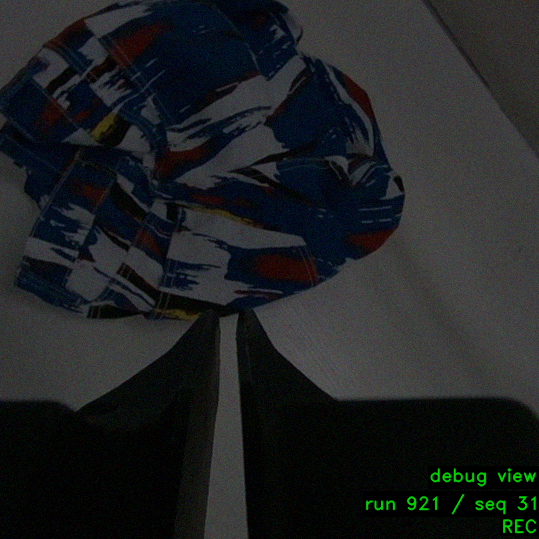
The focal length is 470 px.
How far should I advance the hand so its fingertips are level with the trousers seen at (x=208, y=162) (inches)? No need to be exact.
11 inches

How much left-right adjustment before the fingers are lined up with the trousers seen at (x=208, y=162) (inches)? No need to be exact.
left by 1 inch

